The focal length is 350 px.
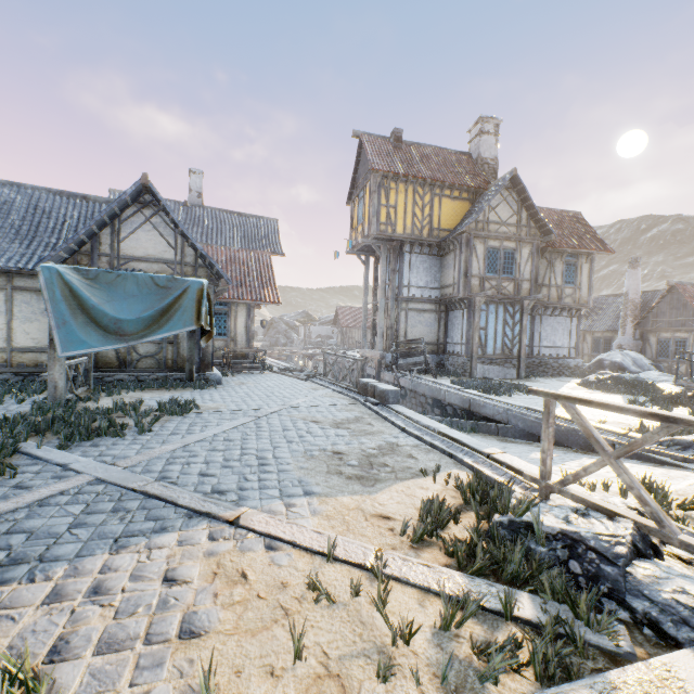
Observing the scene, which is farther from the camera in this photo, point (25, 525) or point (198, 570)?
point (25, 525)

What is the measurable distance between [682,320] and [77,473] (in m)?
30.0

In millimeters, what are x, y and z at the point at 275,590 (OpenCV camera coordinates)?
(-526, 1802, 2568)

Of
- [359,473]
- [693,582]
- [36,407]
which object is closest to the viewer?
[693,582]

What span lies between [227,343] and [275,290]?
371cm

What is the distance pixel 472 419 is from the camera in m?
11.3

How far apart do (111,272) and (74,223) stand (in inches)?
222

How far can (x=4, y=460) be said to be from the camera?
435 cm

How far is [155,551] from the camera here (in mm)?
2959

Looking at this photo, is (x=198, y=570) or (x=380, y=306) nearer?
(x=198, y=570)

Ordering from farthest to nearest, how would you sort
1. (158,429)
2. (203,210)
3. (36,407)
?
(203,210) → (36,407) → (158,429)

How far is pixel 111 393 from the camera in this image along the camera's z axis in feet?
30.1

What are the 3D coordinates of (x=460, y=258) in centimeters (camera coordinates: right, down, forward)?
(556, -433, 1702)

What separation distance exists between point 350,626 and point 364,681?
1.21 ft

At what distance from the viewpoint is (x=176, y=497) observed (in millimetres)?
3834

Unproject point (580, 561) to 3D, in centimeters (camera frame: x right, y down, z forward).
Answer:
(185, 170, 275)

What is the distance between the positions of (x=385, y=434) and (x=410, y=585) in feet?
13.5

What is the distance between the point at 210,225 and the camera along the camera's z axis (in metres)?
22.3

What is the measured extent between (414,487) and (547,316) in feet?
62.1

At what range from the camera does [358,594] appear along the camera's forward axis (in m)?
2.51

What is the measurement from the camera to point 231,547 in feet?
10.0

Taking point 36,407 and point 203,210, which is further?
point 203,210

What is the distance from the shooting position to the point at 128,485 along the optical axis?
13.4 ft
